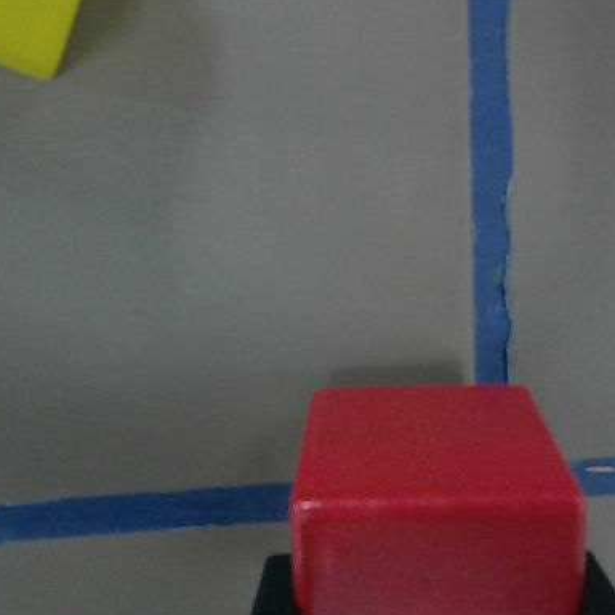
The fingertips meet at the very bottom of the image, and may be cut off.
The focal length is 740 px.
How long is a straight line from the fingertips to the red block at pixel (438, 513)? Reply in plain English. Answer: Distance from the fingertips to the red block at pixel (438, 513): 4.3 cm.
